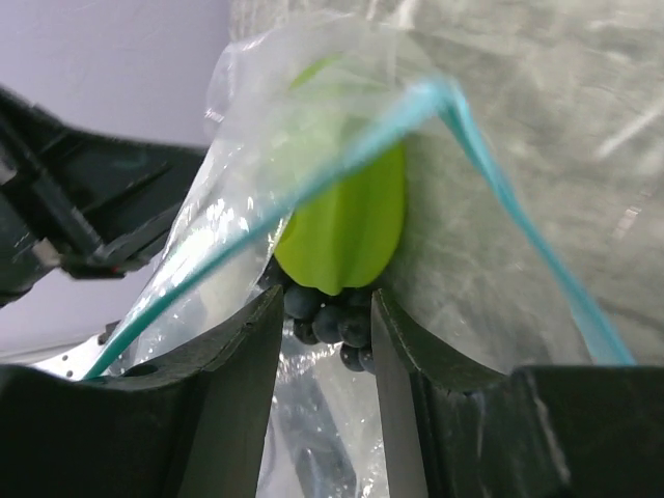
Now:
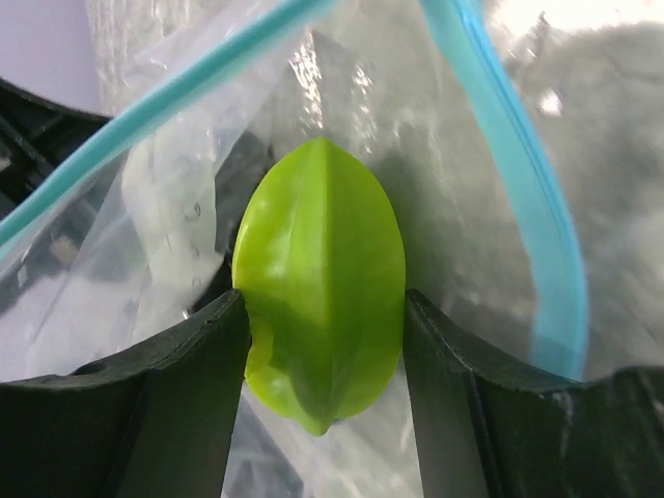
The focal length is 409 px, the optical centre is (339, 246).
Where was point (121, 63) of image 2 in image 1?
[250, 27]
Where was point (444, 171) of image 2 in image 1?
[550, 223]
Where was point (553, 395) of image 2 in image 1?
on the gripper
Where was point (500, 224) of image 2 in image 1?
[606, 304]
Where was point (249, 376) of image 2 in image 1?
moved
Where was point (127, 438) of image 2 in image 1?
on the gripper
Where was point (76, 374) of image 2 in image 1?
on the gripper
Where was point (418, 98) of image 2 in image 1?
[536, 131]
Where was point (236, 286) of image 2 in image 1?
moved
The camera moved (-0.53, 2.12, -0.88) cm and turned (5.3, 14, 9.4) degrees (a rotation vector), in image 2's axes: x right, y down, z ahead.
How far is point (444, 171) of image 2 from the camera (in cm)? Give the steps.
In image 1: (550, 223)
Lens distortion: small
With the camera's turn undone = (550, 223) rotated by (-5.3, -14, -9.4) degrees = (433, 238)
Parallax in y = 238 - 171 = 67 px
Pixels from centre = 238 - 246 = -8 px
Depth = (focal length * move down - pixels from centre * move ahead) / parallax = (409 * 2.12 - (-8) * (-0.88)) / 67 = (867.08 - 7.04) / 67 = 860.04 / 67 = 12.8 cm
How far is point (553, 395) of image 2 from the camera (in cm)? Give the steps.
In image 1: it moves with the camera, so can't triangulate
Depth by eye: about 4.2 cm
